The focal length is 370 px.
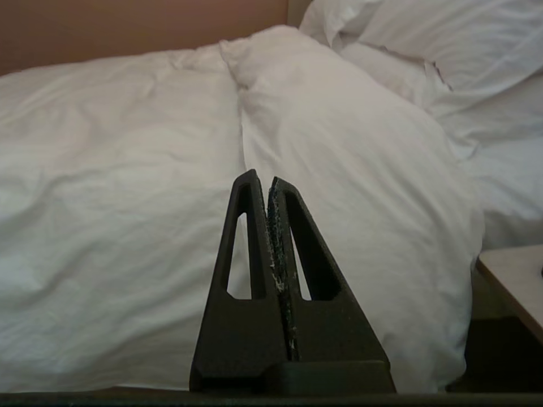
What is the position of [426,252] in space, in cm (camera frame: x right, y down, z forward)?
(20.6, 6.6, 50.8)

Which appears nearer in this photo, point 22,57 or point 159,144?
point 159,144

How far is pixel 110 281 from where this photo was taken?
515mm

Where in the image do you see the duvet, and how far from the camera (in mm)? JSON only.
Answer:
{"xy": [340, 169], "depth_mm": 523}

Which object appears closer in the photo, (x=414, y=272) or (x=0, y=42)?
(x=414, y=272)

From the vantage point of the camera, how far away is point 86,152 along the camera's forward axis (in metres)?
0.608

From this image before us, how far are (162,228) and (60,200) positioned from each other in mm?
169

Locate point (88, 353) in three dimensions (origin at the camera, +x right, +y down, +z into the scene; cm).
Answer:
(-27.9, 22.8, 53.4)

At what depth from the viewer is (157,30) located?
248.5 centimetres

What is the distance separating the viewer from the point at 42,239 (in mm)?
521

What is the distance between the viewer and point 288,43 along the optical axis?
119.3cm

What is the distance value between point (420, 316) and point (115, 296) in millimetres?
427

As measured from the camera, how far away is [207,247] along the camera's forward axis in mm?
525

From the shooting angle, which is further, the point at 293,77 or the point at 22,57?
the point at 22,57

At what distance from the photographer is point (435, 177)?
0.535 meters

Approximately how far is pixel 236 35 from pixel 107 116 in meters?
1.963

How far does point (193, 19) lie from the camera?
248.4 cm

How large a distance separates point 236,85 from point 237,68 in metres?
0.071
